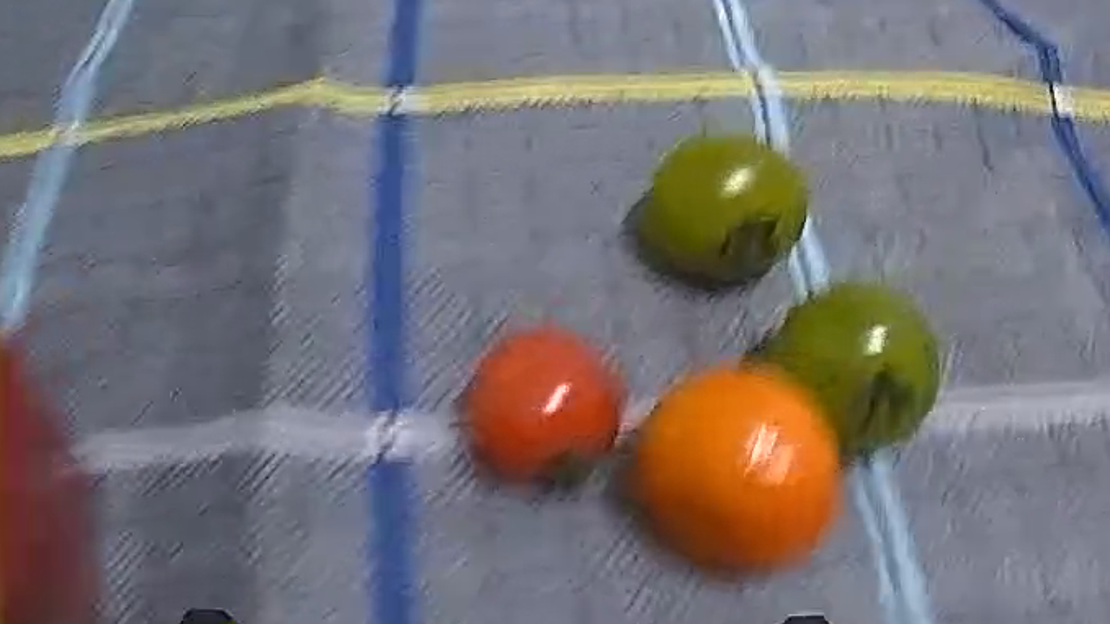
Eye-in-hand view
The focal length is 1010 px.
Q1. Which way, left or right in the camera's view, would the orange fruit at (x=736, y=468) move if kicked on the side turned away from the red tomato at (x=541, y=402)?
A1. Left.

Q2. Reading the image from its left edge, does the orange fruit at (x=736, y=468) come later than the red tomato at (x=541, y=402)?
A2. Yes.

